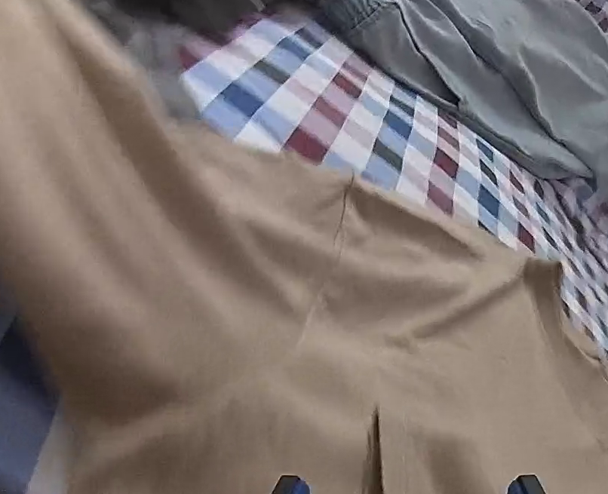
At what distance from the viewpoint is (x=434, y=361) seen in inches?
8.65

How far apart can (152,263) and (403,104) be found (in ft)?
1.047

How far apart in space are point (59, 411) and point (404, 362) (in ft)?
0.495

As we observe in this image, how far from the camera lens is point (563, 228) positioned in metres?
0.489

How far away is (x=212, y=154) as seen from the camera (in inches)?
8.16

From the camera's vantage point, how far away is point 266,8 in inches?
14.28

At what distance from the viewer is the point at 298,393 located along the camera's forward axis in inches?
5.88

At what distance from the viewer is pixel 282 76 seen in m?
0.306

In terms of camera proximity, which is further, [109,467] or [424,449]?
[424,449]

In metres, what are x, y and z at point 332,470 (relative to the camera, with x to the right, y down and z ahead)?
(0.008, 0.072, 0.139)

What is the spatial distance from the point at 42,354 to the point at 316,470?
90 mm

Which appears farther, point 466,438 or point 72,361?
point 466,438

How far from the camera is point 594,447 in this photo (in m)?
0.263

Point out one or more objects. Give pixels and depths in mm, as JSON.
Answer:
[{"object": "tan shirt", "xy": [234, 313], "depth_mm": 151}]

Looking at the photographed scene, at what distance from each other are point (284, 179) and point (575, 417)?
0.822 ft

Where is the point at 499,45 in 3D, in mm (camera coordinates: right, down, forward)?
(208, -250, 478)

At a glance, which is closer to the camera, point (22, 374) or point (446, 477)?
point (22, 374)

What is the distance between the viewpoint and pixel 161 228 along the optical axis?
0.467 feet
